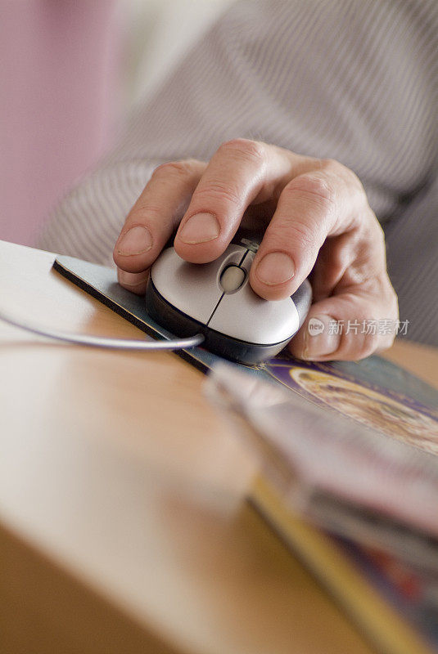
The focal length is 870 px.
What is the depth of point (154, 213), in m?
0.352
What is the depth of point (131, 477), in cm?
21.9
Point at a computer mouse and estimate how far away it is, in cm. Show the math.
Position in the image: (224, 304)
Endpoints: (149, 278), (298, 329)
Size in pixels = √((298 - 149)² + (329 - 278)²) = 157 px
True size ≈ 5.8 cm
Depth = focal length × true size / size in pixels = 870 × 5.8 / 157 = 32.1 cm
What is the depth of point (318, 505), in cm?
19.0
